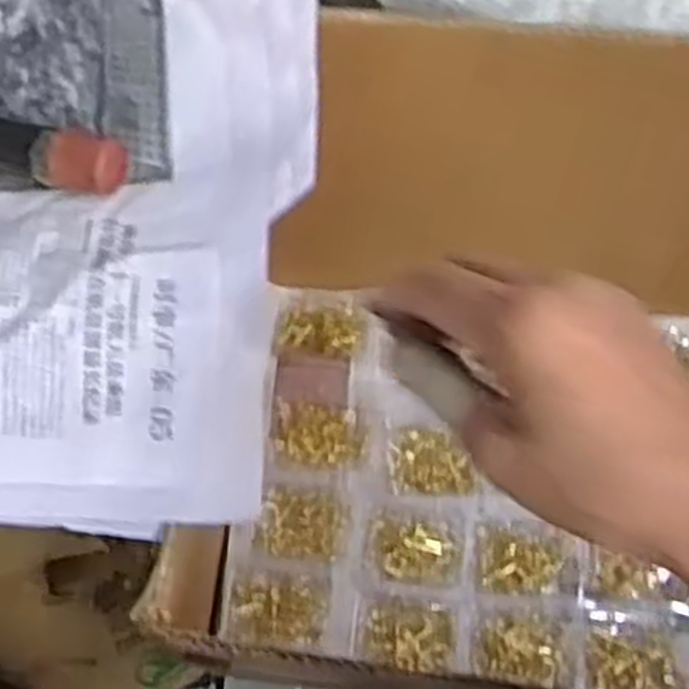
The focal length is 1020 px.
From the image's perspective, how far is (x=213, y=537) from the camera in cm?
78.0

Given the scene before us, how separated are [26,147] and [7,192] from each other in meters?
0.033

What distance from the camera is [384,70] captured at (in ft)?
1.957

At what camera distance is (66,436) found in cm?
44.8

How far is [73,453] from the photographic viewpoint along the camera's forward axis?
17.56 inches

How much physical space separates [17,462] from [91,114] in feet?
0.555

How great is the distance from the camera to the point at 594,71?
593 mm

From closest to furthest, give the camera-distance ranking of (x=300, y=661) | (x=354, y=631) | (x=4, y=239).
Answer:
(x=300, y=661) < (x=4, y=239) < (x=354, y=631)

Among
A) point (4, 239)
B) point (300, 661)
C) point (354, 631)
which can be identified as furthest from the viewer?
point (354, 631)

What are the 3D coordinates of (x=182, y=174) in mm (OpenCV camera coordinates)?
(-75, -79, 477)

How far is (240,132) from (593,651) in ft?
1.664

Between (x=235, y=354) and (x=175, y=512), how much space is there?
0.075 m

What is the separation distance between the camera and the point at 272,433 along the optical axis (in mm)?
811

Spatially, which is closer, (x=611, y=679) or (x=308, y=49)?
(x=308, y=49)

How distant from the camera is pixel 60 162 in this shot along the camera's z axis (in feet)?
1.511

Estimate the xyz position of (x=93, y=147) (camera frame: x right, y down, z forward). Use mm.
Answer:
(-113, -89, 461)

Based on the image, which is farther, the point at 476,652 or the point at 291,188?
the point at 476,652

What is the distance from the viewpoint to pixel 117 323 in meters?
0.452

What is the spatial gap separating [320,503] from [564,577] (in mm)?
197

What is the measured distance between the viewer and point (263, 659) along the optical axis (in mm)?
433

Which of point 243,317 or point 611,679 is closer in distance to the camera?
point 243,317

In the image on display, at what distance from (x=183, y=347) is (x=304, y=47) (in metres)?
0.151

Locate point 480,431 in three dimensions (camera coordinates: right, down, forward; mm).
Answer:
(42, 27, 319)
